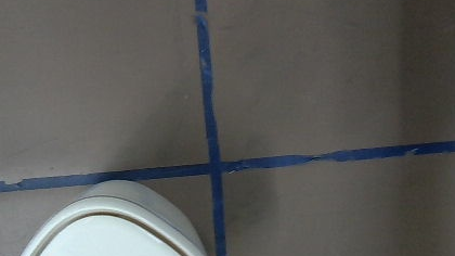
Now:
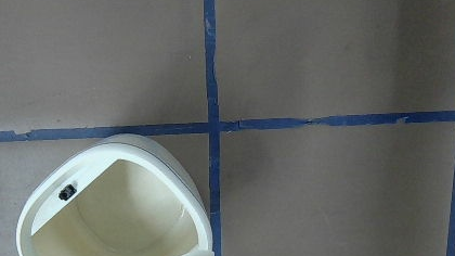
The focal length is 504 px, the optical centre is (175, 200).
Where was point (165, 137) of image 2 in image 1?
[164, 181]
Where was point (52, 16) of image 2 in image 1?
[41, 62]
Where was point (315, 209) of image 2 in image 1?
[326, 249]
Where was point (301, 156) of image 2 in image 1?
[308, 194]
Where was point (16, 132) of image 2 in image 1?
[7, 183]
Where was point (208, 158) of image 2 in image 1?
[211, 201]
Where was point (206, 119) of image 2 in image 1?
[207, 160]
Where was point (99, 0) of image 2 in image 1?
[89, 43]
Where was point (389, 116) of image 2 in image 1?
[398, 149]
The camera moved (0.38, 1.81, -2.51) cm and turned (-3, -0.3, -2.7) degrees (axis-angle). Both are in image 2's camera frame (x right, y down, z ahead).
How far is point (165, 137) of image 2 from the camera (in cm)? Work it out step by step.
In image 1: (164, 181)
Lens distortion: small
With the camera's turn undone = (164, 181) rotated by (3, 0.3, 2.7) degrees = (168, 154)
Parallax in y = 154 − 137 = 17 px
Pixels from centre = 154 − 200 = -46 px
Depth = (focal length × move down − pixels from centre × move ahead) ÷ parallax = (504 × 1.81 − (-46) × (-2.51)) ÷ 17 = (912.24 − 115.46) ÷ 17 = 796.78 ÷ 17 = 46.9 cm
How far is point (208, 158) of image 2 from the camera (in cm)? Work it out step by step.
In image 1: (211, 201)
Lens distortion: small
With the camera's turn undone = (211, 201) rotated by (3, 0.3, 2.7) degrees = (214, 176)
Parallax in y = 176 − 158 = 18 px
Pixels from centre = 176 − 200 = -24 px
Depth = (focal length × move down − pixels from centre × move ahead) ÷ parallax = (504 × 1.81 − (-24) × (-2.51)) ÷ 18 = (912.24 − 60.24) ÷ 18 = 852 ÷ 18 = 47.3 cm
